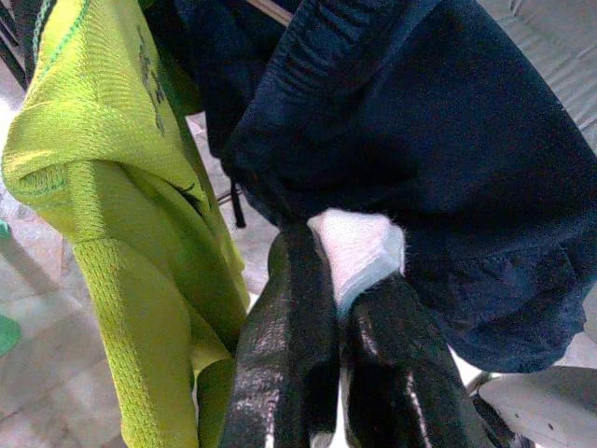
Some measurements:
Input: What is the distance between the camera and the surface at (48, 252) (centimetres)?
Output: Around 82.4 centimetres.
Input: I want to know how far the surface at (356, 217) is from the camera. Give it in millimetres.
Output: Around 82 millimetres.
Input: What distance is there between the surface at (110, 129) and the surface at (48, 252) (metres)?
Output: Estimated: 0.874 metres.
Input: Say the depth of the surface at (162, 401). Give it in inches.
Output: I'd say 4.4 inches.
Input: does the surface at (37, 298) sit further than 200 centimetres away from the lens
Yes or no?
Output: No
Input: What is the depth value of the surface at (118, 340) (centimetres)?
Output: Looks like 10.5 centimetres.
